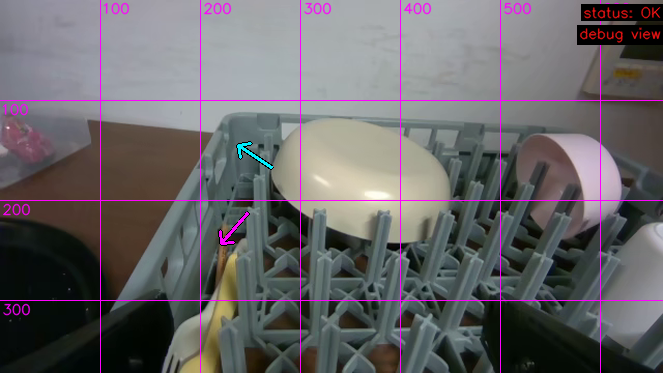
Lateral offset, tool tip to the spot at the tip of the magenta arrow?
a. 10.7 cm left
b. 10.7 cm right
a
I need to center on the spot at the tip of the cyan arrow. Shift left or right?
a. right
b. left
b
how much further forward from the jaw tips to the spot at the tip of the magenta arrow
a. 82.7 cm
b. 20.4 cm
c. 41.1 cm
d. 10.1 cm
b
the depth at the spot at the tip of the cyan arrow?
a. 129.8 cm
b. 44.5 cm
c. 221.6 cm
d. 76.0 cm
b
